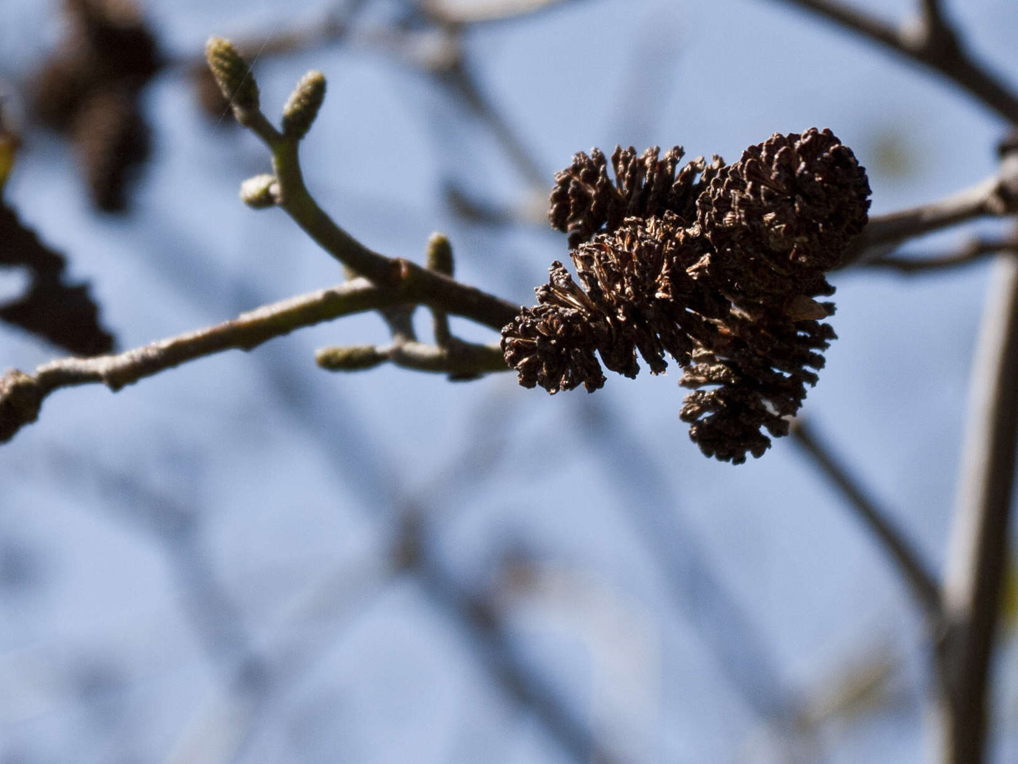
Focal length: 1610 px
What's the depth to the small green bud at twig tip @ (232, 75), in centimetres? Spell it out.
eleven centimetres
